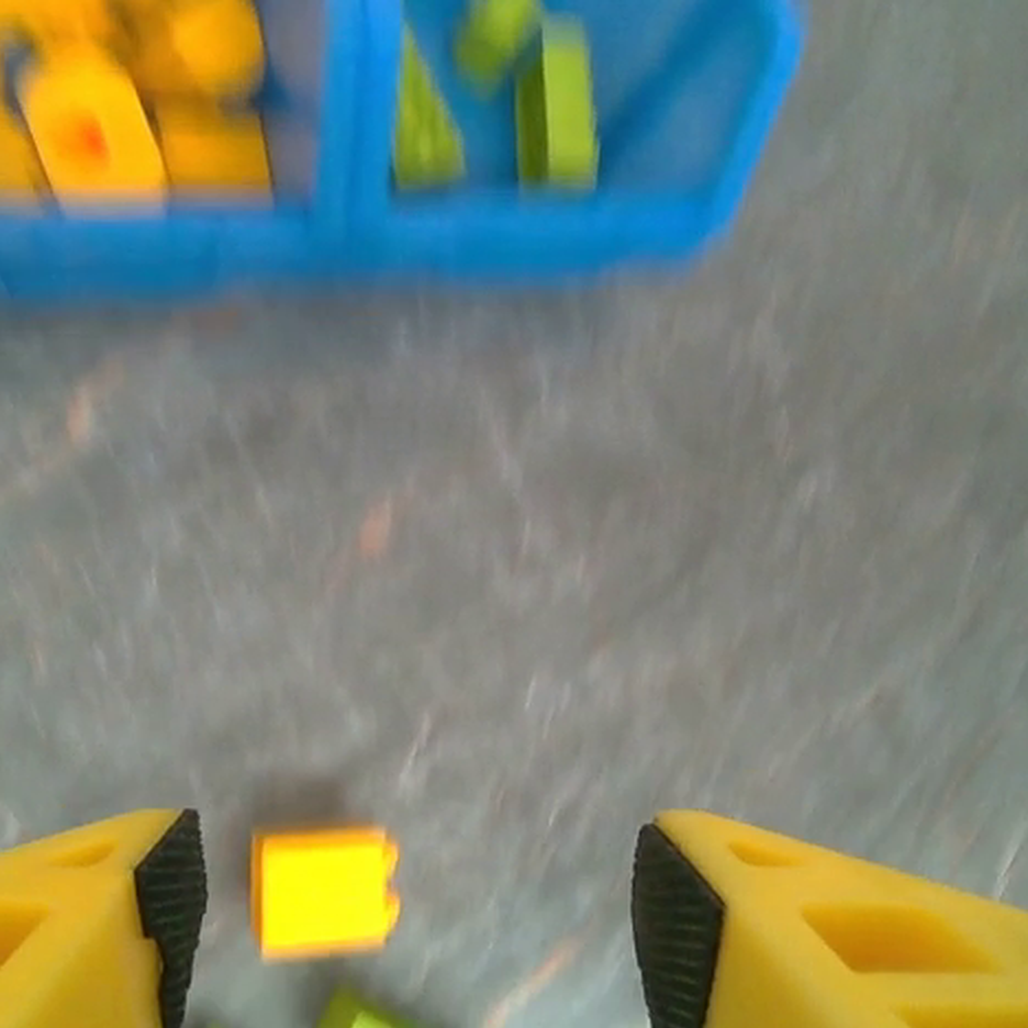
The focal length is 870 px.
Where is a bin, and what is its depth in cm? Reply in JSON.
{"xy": [693, 75], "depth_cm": 32.1}
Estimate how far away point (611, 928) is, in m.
0.32
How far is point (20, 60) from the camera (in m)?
0.29
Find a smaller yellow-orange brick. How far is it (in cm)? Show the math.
Location: (321, 899)
Opposite edges: (252, 895), (390, 890)
Size in pixels = √((390 - 252)² + (895 - 890)²) = 138 px
Physical size ≈ 4.2 cm
Distance from the camera = focal length × physical size / size in pixels = 870 × 4.2 / 138 = 26.5 cm
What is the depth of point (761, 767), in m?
0.35
